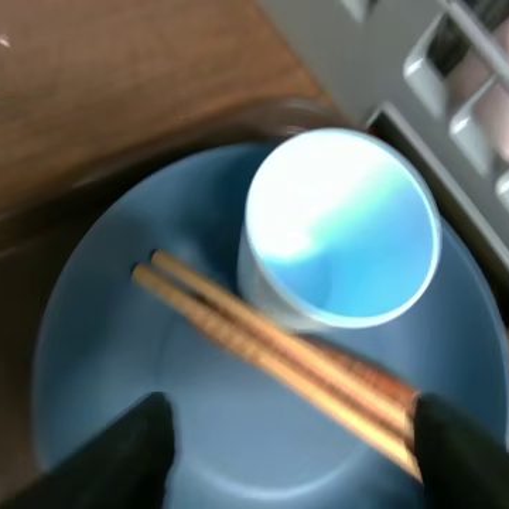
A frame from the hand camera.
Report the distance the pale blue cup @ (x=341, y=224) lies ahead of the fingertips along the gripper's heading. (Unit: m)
0.137m
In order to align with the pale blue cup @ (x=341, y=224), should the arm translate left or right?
right
